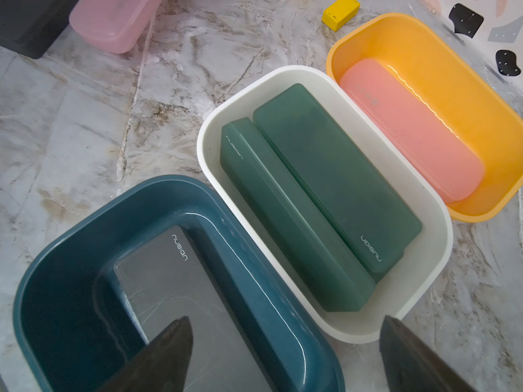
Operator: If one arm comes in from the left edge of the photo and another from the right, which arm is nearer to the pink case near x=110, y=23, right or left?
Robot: left
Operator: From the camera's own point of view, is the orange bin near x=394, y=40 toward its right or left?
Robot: right
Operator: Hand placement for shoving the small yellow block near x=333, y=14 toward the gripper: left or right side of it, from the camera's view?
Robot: right
